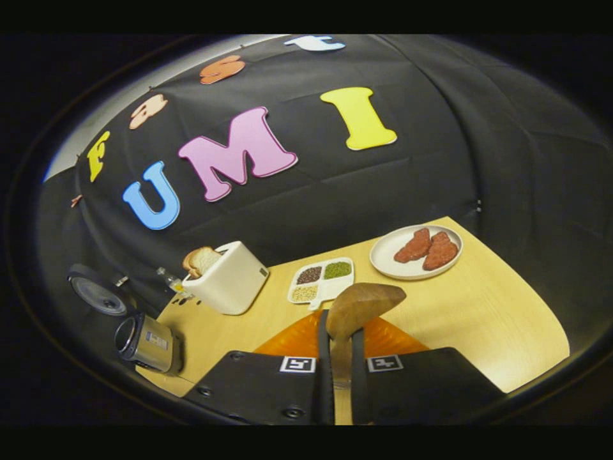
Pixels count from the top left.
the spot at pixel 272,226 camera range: 635 mm.
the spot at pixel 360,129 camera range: 451 mm.
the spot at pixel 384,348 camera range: 75 mm.
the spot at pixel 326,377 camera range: 59 mm.
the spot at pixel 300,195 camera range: 572 mm.
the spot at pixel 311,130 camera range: 467 mm.
